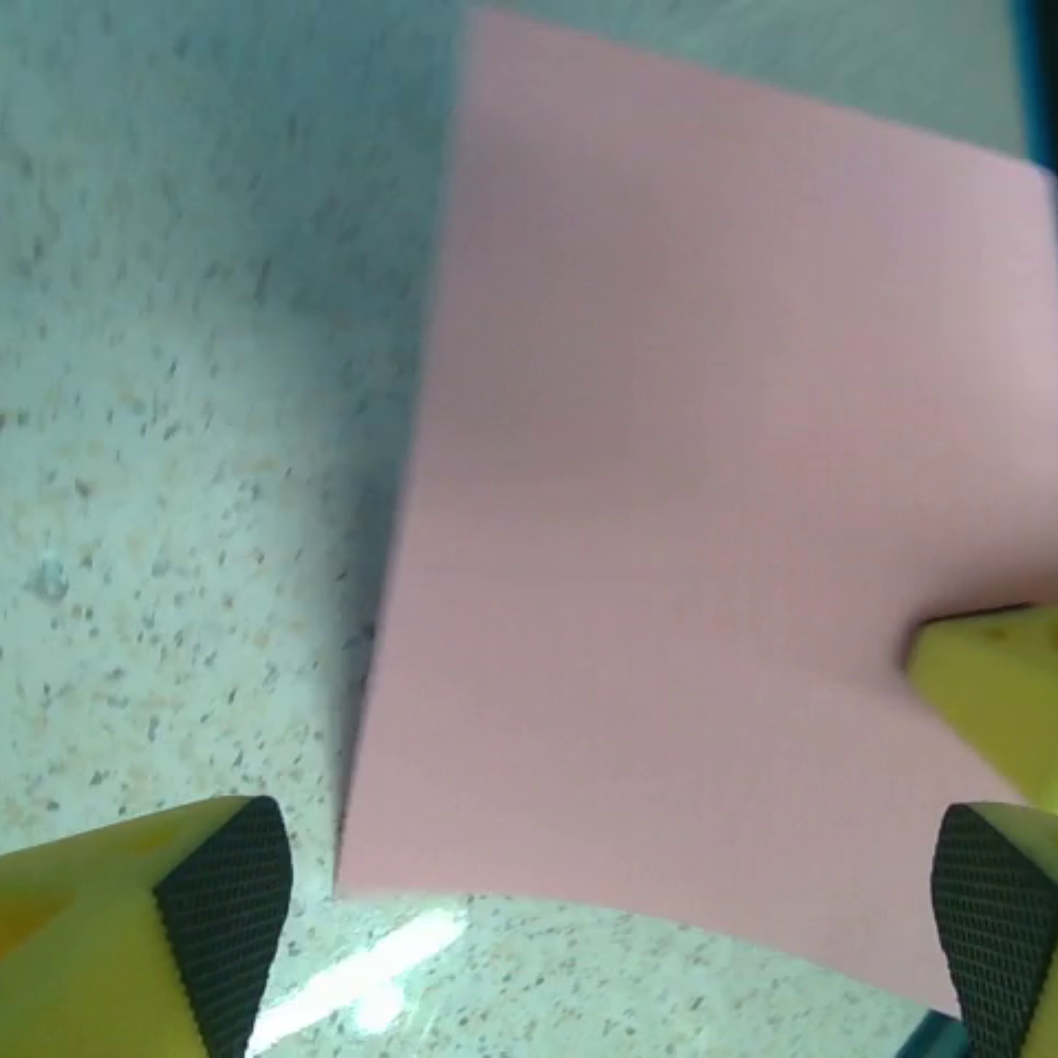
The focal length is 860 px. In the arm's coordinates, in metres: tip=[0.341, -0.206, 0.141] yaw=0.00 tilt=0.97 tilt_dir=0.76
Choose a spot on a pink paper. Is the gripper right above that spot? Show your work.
Pink paper: at (752, 397)
Spot straight below the gripper: (172, 744)
Gap right in the image ≈ 0.058 m
Gap up in the image ≈ 0.066 m
Image right, in the arm's axes = (cos(yaw), sin(yaw)) = (cos(0.00), sin(0.00)) = (1.000, 0.000)
Image up, in the arm's axes = (-sin(yaw), cos(yaw)) = (0.000, 1.000)
Move = gap right × image right + gap up × image up = 0.058 × (1.000, 0.000) + 0.066 × (0.000, 1.000) = (0.058, 0.066) m
New position = tip + move = (0.341, -0.206) + (0.058, 0.066) = (0.399, -0.140) m
Length of the move = √(0.058² + 0.066²) = 0.088 m
Lined up (within 0.02 m)? 0.088 ≥ 0.02, so no
